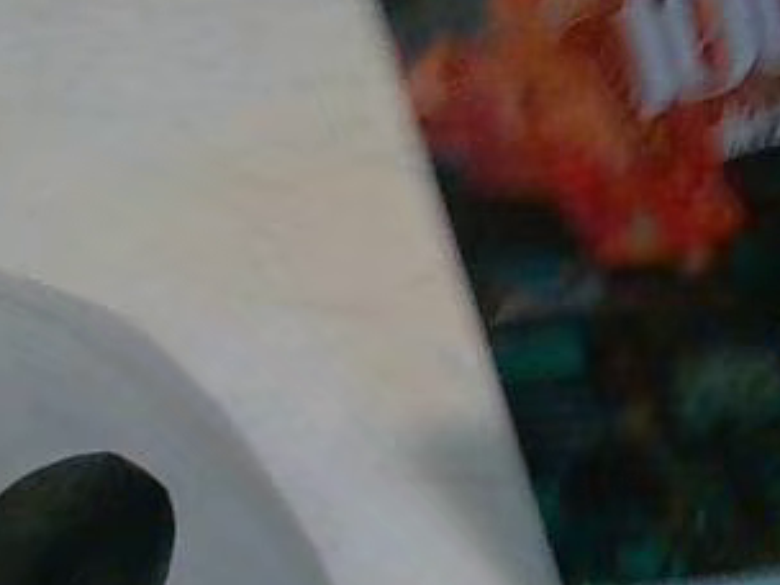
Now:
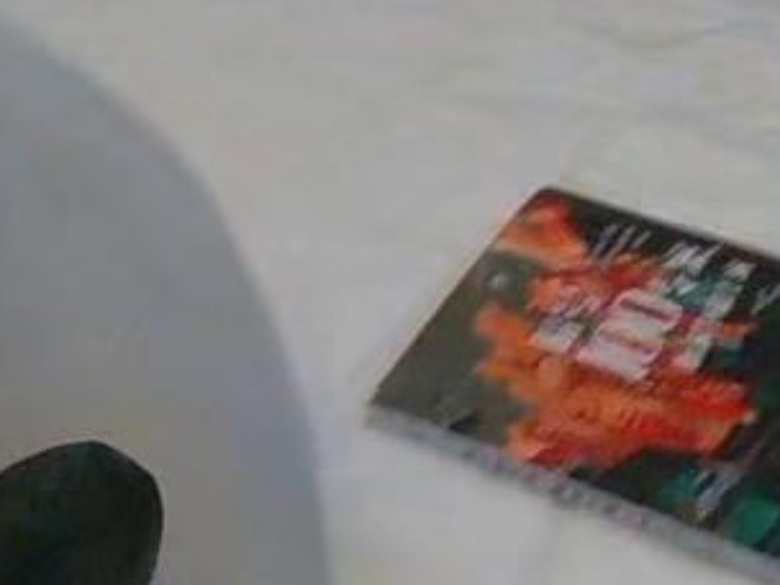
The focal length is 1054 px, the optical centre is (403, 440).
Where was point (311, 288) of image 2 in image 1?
[262, 391]
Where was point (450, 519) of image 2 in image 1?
[440, 573]
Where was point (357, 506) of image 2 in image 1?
out of view
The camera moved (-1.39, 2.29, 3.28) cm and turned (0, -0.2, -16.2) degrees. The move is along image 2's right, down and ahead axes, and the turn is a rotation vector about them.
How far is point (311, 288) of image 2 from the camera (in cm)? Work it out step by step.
Same point in image 1: (262, 391)
Lens distortion: small
Without the rotation = (262, 391) rotated by (0, 0.2, 16.2) degrees = (285, 354)
Disparity in y = 354 - 288 = 66 px
Pixels from centre = 354 - 440 = -86 px
Depth = (focal length × move down - pixels from centre × move ahead) / disparity = (1054 × 2.29 - (-86) × 3.28) / 66 = (2413.66 - (-282.08)) / 66 = 2695.74 / 66 = 40.8 cm
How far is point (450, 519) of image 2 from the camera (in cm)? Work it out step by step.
Same point in image 1: (440, 573)
Lens distortion: small
Without the rotation = (440, 573) rotated by (0, 0.2, 16.2) degrees = (405, 579)
Disparity in y = 579 - 519 = 60 px
Pixels from centre = 579 - 440 = 139 px
Depth = (focal length × move down - pixels from centre × move ahead) / disparity = (1054 × 2.29 - 139 × 3.28) / 60 = (2413.66 - 455.92) / 60 = 1957.74 / 60 = 32.6 cm
